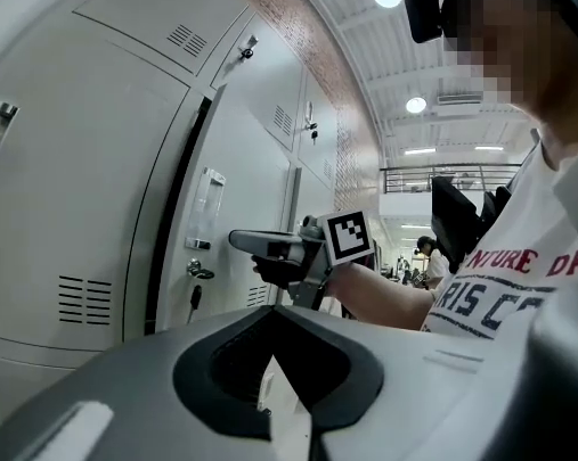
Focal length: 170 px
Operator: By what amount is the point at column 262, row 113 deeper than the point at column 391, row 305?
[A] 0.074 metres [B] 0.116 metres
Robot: [B] 0.116 metres
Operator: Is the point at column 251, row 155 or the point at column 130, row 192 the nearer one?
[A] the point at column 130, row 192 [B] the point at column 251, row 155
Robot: [A] the point at column 130, row 192
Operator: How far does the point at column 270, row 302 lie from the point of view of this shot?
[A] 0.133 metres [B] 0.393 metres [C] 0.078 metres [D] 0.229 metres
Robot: [B] 0.393 metres
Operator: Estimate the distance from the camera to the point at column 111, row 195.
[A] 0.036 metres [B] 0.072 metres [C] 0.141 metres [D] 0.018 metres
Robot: [C] 0.141 metres
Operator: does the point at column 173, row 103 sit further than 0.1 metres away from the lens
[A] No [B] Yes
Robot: [B] Yes
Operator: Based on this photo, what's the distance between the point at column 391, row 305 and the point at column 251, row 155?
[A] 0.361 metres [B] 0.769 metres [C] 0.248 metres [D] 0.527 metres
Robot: [A] 0.361 metres
